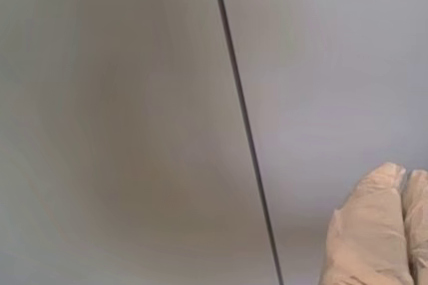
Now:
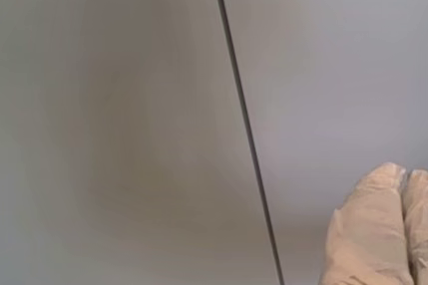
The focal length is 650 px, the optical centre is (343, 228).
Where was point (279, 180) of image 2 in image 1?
[278, 181]
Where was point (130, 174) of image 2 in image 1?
[129, 175]
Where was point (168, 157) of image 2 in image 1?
[167, 158]
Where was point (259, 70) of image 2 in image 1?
[258, 70]
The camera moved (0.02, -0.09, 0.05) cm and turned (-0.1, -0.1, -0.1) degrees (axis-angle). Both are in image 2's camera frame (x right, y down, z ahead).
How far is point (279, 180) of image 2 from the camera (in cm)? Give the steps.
Match in image 1: (278, 181)
Lens distortion: small
With the camera's turn undone = (278, 181) rotated by (0.1, 0.1, 0.1) degrees = (279, 180)
Parallax in x = 279 - 279 = 0 px, too small to triangulate
Depth ≈ 57.0 cm
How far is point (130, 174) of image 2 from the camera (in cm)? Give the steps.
Match in image 1: (129, 175)
Lens distortion: small
With the camera's turn undone = (129, 175) rotated by (0.1, 0.1, 0.1) degrees = (130, 174)
Parallax in x = 130 - 130 = 0 px, too small to triangulate
Depth ≈ 55.1 cm
